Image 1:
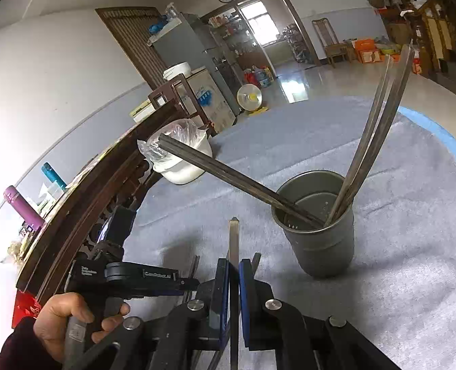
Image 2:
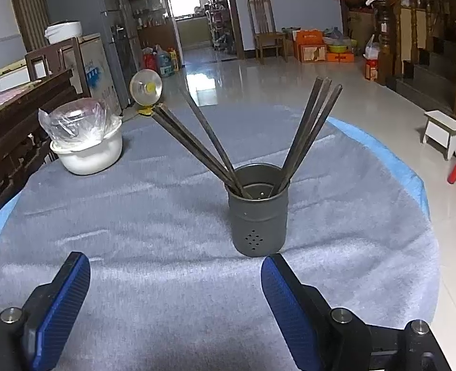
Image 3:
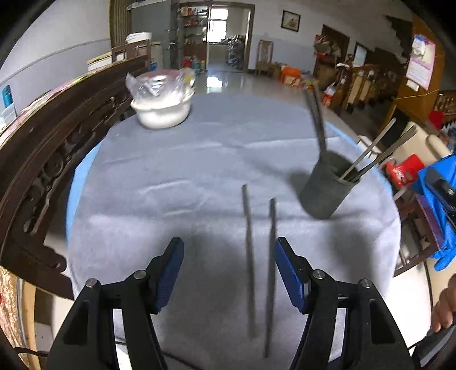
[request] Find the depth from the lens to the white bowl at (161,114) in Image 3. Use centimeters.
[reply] It's 39.1 cm away.
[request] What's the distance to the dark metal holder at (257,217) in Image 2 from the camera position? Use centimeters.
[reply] I'd say 35.3 cm.
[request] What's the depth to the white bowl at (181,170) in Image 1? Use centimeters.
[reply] It's 53.4 cm away.
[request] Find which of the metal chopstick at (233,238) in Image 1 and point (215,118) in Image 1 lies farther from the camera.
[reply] That would be point (215,118) in Image 1.
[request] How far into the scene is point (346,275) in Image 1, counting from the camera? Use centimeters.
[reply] Estimated at 19.3 cm.
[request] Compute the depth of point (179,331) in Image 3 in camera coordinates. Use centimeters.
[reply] Depth: 16.0 cm.
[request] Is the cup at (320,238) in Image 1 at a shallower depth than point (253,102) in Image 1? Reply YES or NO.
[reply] YES
